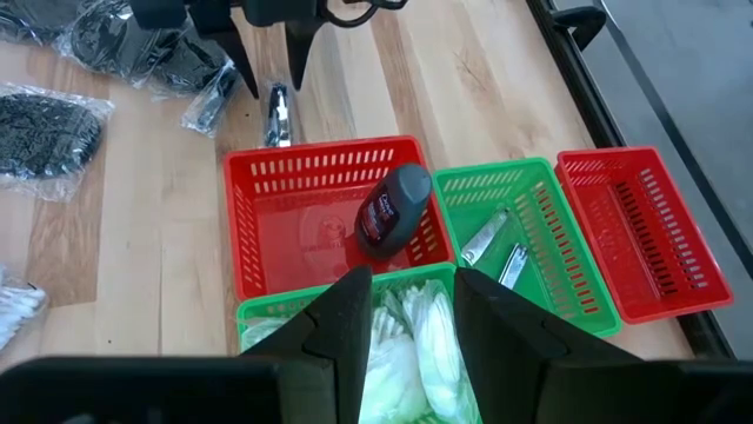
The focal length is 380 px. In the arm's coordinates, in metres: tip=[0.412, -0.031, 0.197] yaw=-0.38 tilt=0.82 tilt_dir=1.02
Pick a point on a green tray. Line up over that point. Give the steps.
Green tray: at (560, 283)
Spot straight below the gripper: (341, 351)
Offset right in the picture ≈ 0.187 m
Offset up in the picture ≈ 0.058 m
Picture right, in the arm's axes = (cos(yaw), sin(yaw)) = (cos(-0.38), sin(-0.38)) = (0.929, -0.371)
Picture up, in the arm's axes = (-sin(yaw), cos(yaw)) = (0.371, 0.929)
Move = offset right × picture right + offset up × picture up = 0.187 × (0.929, -0.371) + 0.058 × (0.371, 0.929) = (0.195, -0.015) m
Goal = tip + move = (0.412, -0.031) + (0.195, -0.015) = (0.607, -0.046) m
Distance to move = √(0.195² + (-0.015)²) = 0.196 m
Lined up already (within 0.02 m)? 0.196 ≥ 0.02, so no
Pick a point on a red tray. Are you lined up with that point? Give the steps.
Red tray: at (654, 259)
Spot straight below the gripper: (341, 351)
Offset right in the picture ≈ 0.298 m
Offset up in the picture ≈ 0.089 m
Picture right, in the arm's axes = (cos(yaw), sin(yaw)) = (cos(-0.38), sin(-0.38)) = (0.929, -0.371)
Picture up, in the arm's axes = (-sin(yaw), cos(yaw)) = (0.371, 0.929)
Move = offset right × picture right + offset up × picture up = 0.298 × (0.929, -0.371) + 0.089 × (0.371, 0.929) = (0.310, -0.028) m
Goal = tip + move = (0.412, -0.031) + (0.310, -0.028) = (0.722, -0.059) m
Distance to move = √(0.310² + (-0.028)²) = 0.311 m
Lined up (within 0.02 m)? 0.311 ≥ 0.02, so no
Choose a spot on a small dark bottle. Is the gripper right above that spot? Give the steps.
Small dark bottle: at (388, 218)
Spot straight below the gripper: (341, 351)
Offset right in the picture ≈ 0.020 m
Offset up in the picture ≈ 0.077 m
Picture right, in the arm's axes = (cos(yaw), sin(yaw)) = (cos(-0.38), sin(-0.38)) = (0.929, -0.371)
Picture up, in the arm's axes = (-sin(yaw), cos(yaw)) = (0.371, 0.929)
Move = offset right × picture right + offset up × picture up = 0.020 × (0.929, -0.371) + 0.077 × (0.371, 0.929) = (0.047, 0.064) m
Goal = tip + move = (0.412, -0.031) + (0.047, 0.064) = (0.459, 0.033) m
Distance to move = √(0.047² + 0.064²) = 0.079 m
Lined up (within 0.02 m)? 0.079 ≥ 0.02, so no
